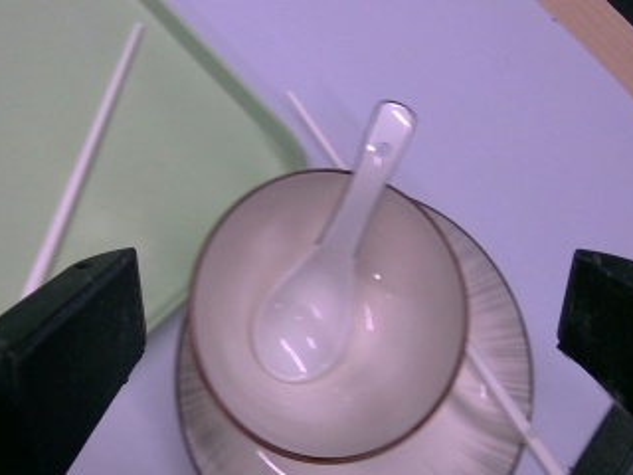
1. distance camera the white ceramic spoon at (331, 276)
Use cm. Roughly is fine. Say it as you would aloud.
twenty centimetres
2. Say the depth of the bowl at (410, 327). Use cm. Roughly is fine. Say it as you would aloud.
twenty-one centimetres
3. Point (404, 347) closer than 38 centimetres to the lens?
yep
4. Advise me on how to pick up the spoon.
Grip it gently by the handle.
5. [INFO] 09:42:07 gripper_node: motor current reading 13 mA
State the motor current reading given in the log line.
The motor current reading is 13 mA.
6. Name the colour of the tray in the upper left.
Pale green.
7. Order point (481, 422) and point (212, 444) by distance to the camera: which is closest?
point (212, 444)
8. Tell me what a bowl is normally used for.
Holding soup or other food.
